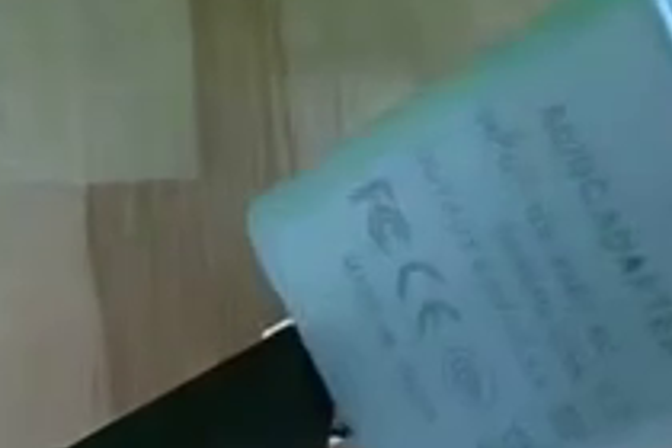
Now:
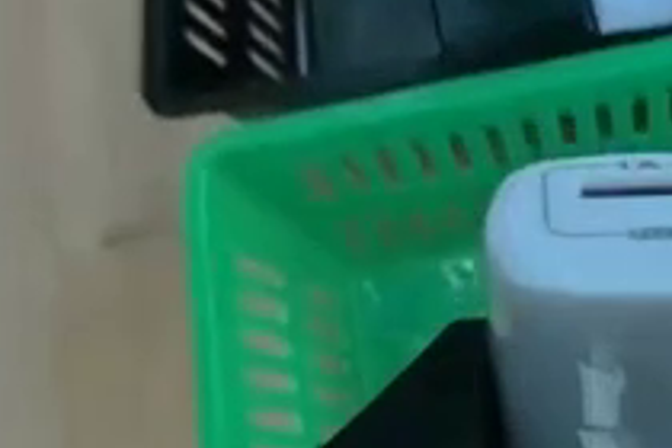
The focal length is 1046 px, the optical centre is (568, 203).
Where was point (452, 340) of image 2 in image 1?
on the gripper
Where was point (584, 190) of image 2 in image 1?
out of view
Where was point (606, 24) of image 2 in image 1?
out of view
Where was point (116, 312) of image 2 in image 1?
out of view
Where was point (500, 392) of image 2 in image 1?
on the gripper
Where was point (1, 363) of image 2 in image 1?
out of view
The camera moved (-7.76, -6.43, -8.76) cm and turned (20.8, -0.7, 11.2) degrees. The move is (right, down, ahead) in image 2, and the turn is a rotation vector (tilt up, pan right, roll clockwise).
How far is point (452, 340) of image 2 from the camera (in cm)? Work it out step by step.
Same point in image 1: it moves with the camera, so can't triangulate
Depth by eye ~ 10.0 cm
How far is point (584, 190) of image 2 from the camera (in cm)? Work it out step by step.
Same point in image 1: out of view, so can't triangulate
Depth by eye ~ 9.6 cm
